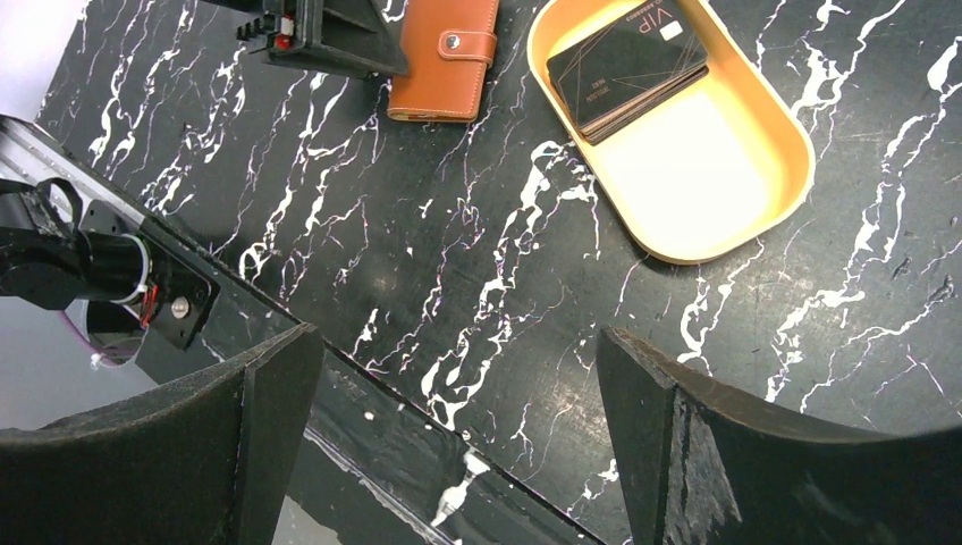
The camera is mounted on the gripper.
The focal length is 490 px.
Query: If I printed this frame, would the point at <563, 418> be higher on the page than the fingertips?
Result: no
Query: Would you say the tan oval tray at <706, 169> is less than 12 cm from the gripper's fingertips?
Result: no
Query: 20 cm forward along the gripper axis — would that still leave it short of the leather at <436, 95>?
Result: yes
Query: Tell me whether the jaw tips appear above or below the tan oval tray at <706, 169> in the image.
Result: below
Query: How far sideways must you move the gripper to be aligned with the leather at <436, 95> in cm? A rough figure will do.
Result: left by 2
